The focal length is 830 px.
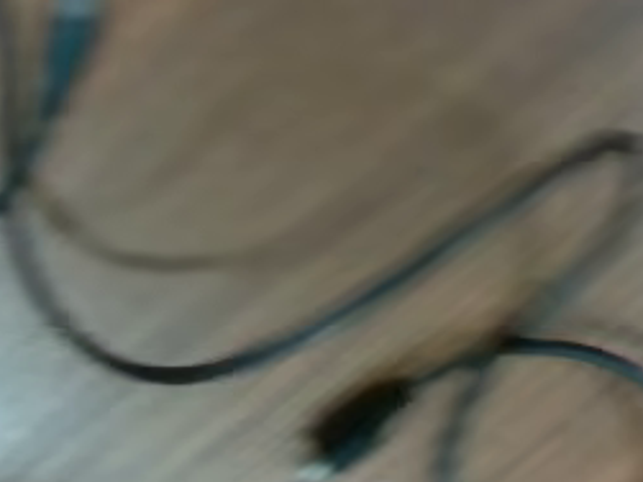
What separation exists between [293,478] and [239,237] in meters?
0.096

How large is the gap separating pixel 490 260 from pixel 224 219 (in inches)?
3.75

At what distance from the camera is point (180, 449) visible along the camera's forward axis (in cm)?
31.5

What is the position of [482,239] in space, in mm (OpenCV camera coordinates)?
(55, 0, 300)

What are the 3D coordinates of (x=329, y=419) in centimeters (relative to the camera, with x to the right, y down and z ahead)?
(0.2, 6.7, 31.3)

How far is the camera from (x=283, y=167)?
0.296 metres

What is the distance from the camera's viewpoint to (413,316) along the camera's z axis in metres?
0.305

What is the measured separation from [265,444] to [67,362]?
0.082 m

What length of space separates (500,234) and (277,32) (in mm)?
104

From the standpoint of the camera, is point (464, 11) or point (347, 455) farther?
point (347, 455)

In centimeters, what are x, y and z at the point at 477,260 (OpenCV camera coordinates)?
(5.4, 0.7, 30.1)

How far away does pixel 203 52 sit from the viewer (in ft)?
0.947

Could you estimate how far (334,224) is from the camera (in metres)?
0.299

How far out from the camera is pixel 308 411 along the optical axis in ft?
1.024

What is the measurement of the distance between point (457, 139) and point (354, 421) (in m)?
0.109

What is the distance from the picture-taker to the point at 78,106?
0.958 ft

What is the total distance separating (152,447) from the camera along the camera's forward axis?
0.315 meters

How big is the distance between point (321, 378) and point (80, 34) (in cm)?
15.1

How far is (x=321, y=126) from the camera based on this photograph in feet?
0.962

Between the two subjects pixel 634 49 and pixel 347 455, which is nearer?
pixel 634 49
